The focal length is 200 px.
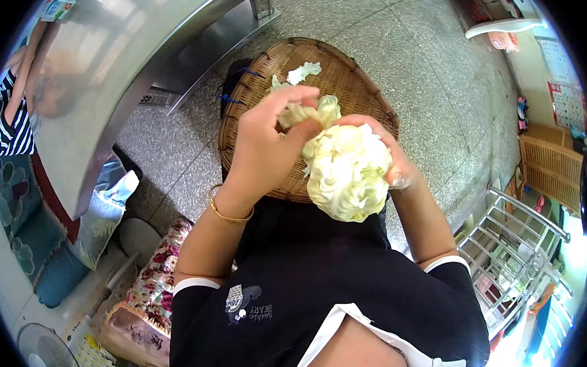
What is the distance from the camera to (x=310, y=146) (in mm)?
209

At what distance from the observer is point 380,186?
0.20 m

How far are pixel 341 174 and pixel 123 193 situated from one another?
821 millimetres

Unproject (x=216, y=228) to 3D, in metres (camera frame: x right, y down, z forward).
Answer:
(-0.096, 0.055, 0.236)

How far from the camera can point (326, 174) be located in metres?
0.20

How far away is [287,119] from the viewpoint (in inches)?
8.52

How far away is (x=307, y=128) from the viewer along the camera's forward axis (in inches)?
8.18

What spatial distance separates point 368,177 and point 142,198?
108.4 centimetres

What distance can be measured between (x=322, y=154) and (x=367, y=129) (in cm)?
5.4

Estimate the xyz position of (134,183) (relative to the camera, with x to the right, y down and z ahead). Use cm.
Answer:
(-66.1, -1.1, 65.7)

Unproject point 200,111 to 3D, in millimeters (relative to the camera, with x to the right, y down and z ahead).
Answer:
(-398, -315, 772)

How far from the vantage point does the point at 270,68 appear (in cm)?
33.1

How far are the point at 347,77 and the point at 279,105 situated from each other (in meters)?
0.23

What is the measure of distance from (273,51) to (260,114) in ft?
0.73

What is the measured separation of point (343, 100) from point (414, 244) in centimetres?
29.9

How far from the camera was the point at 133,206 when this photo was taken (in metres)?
0.86

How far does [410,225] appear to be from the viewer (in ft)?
0.95

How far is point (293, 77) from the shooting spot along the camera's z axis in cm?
34.0
